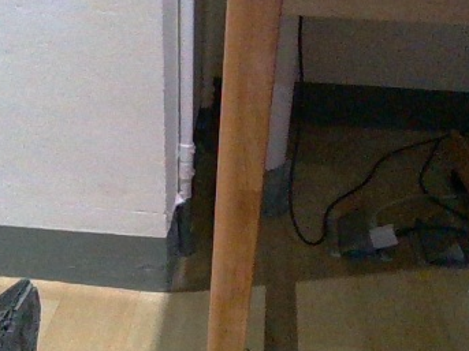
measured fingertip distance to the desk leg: 35cm
